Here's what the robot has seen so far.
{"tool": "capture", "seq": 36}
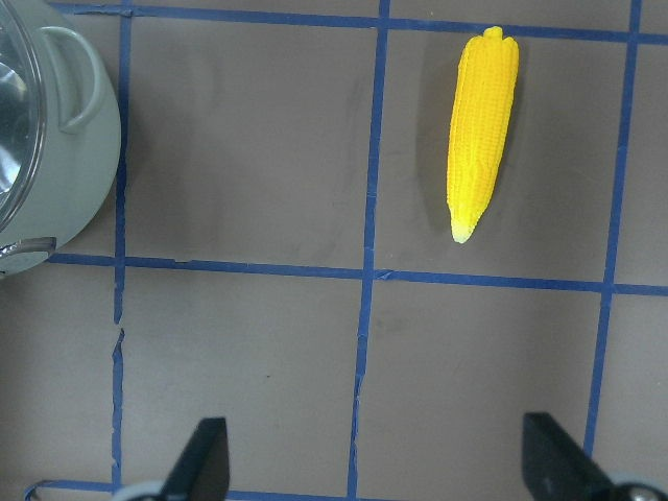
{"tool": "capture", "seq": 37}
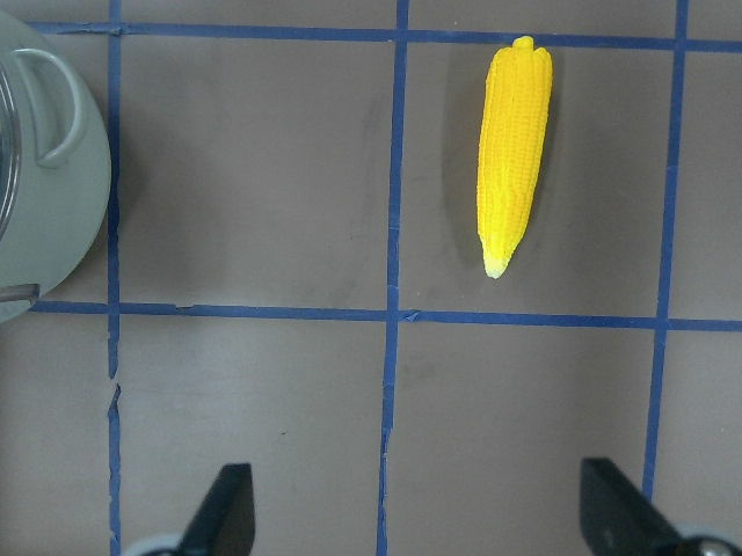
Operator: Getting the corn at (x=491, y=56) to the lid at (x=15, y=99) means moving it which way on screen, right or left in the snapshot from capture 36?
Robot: left
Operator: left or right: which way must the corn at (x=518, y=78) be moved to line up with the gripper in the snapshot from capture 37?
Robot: left
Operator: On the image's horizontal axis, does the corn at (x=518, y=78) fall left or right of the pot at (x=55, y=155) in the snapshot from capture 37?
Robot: right
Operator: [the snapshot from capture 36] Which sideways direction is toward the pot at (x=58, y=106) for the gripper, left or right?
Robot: left
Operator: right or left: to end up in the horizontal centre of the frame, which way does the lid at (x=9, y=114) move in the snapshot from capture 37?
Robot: right
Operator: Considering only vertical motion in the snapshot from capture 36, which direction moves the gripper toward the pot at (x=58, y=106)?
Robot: up
